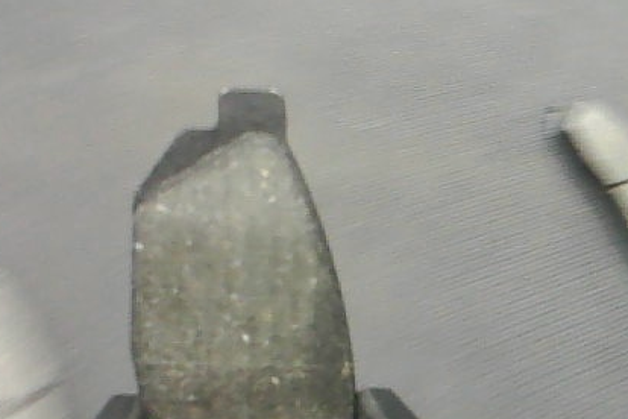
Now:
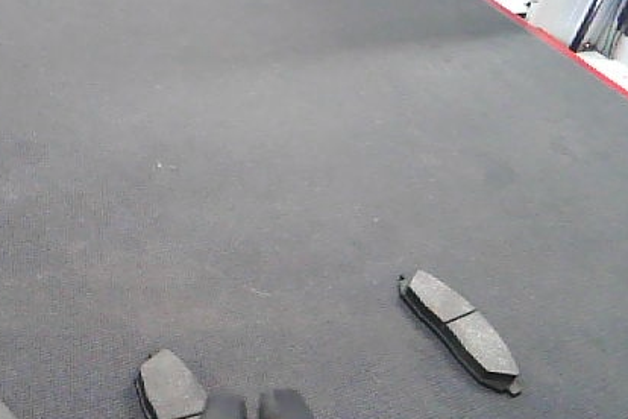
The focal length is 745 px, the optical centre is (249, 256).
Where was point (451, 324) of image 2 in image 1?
[617, 189]
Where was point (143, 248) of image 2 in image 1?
[198, 40]
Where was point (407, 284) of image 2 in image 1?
[562, 121]
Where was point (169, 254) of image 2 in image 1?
[234, 52]
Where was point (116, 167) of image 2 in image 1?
out of view
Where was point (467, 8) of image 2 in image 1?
out of view
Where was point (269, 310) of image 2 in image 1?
[368, 149]
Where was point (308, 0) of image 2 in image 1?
out of view
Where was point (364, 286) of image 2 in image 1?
[503, 118]
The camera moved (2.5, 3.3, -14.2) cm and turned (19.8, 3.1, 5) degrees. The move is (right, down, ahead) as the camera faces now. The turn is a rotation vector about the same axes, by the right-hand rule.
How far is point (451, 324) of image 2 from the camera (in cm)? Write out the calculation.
In image 1: (617, 189)
Lens distortion: small
Without the rotation = (617, 189) rotated by (-19.8, -3.1, -5) degrees = (579, 418)
Parallax in x = 579 - 451 = 128 px
Pixels from centre = 579 - 249 = 330 px
Depth = (focal length * move right - pixels from centre * move ahead) / parallax = (745 * 2.5 - 330 * (-14.2)) / 128 = (1862.5 - (-4686)) / 128 = 6548.5 / 128 = 51.2 cm
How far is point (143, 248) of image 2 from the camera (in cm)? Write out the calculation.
In image 1: (198, 40)
Lens distortion: small
Without the rotation = (198, 40) rotated by (-19.8, -3.1, -5) degrees = (153, 309)
Parallax in y = 309 - 248 = 61 px
Pixels from centre = 309 - 256 = 53 px
Depth = (focal length * move down - pixels from centre * move ahead) / parallax = (745 * 3.3 - 53 * (-14.2)) / 61 = (2458.5 - (-752.6)) / 61 = 3211.1 / 61 = 52.6 cm
